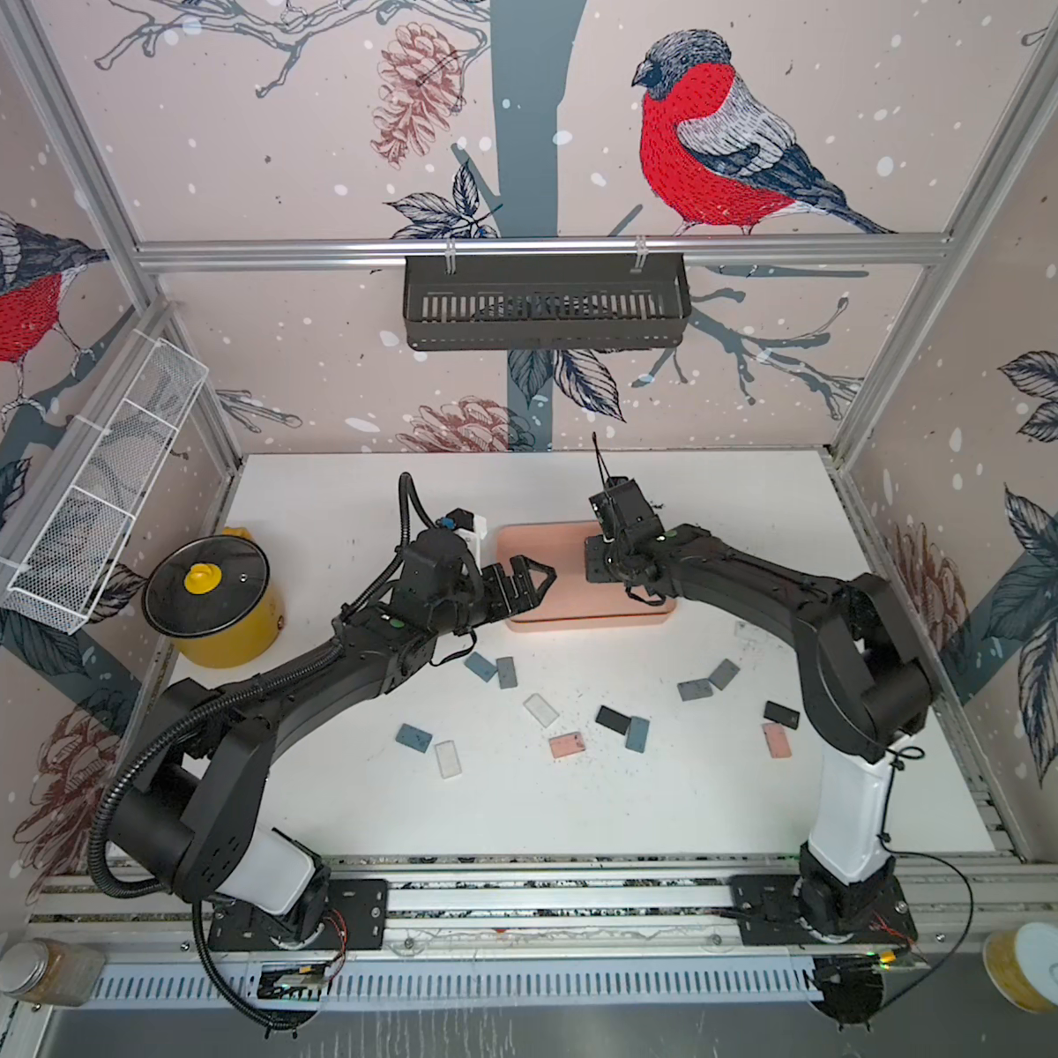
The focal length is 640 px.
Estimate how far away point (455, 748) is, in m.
0.873
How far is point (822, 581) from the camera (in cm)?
56.6
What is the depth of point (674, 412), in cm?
121.1
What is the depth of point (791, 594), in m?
0.567
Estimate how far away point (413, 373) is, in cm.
113.1
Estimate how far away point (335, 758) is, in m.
0.873
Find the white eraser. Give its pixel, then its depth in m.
(546, 714), 0.901 m
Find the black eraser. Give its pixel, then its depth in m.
(607, 718), 0.901 m
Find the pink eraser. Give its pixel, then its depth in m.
(570, 743), 0.870 m
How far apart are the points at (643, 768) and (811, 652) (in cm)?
41.5
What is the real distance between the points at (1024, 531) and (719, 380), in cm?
51.3
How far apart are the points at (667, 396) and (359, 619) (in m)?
0.768
